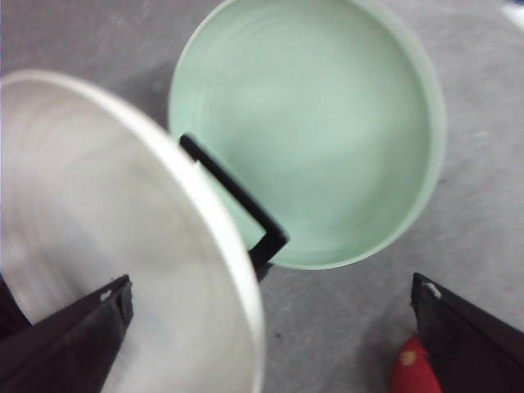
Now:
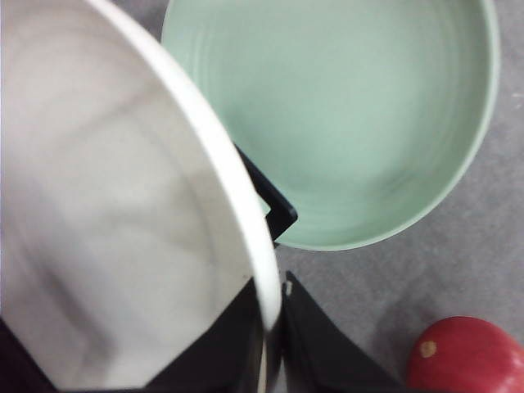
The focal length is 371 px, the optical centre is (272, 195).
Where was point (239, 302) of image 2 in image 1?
on the gripper
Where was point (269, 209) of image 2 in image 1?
[264, 232]
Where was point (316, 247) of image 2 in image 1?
[306, 266]
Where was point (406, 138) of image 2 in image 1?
[380, 171]
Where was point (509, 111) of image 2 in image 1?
[478, 146]
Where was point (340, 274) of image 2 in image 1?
[328, 292]
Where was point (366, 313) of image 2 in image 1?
[353, 328]
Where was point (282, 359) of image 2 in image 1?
on the gripper
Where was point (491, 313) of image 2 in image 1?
hidden
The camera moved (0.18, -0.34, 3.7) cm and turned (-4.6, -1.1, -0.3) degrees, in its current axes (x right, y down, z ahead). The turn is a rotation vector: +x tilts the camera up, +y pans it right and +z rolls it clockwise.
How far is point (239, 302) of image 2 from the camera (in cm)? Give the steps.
In image 1: it moves with the camera, so can't triangulate
Depth by eye: about 10.2 cm
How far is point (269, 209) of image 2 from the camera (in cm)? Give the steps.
In image 1: (264, 232)
Lens distortion: small
Corrected for the turn = (264, 232) rotated by (4.6, 1.1, 0.3) degrees = (271, 202)
Shift in y = 202 - 209 = -7 px, too small to triangulate
Depth by eye: about 23.2 cm
